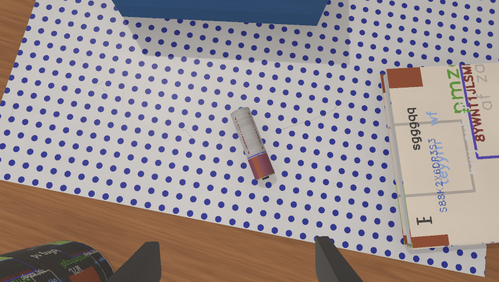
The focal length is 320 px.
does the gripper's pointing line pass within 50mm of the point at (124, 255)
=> no
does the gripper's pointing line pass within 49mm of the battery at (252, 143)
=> yes
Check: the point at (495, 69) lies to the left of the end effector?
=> no
